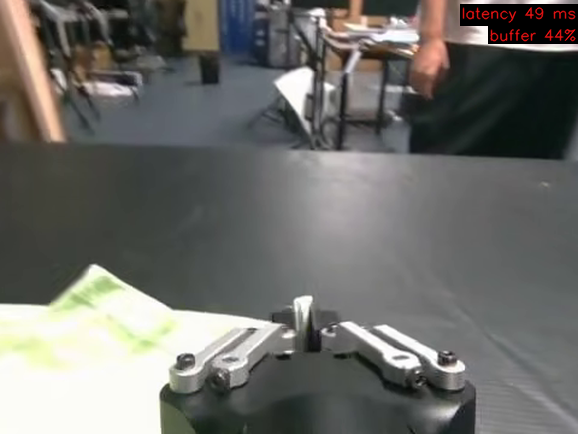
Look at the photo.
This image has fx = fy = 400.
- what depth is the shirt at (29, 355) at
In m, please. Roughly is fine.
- 0.22m
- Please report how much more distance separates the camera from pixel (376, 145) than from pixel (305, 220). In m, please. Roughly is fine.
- 2.66m
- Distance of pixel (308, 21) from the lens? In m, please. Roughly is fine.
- 3.42m
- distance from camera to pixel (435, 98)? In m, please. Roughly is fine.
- 0.96m
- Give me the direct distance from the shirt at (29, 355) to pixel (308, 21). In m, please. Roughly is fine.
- 3.66m
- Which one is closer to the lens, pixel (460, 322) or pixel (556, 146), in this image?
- Pixel (460, 322)
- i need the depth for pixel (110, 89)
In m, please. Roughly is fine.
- 4.31m
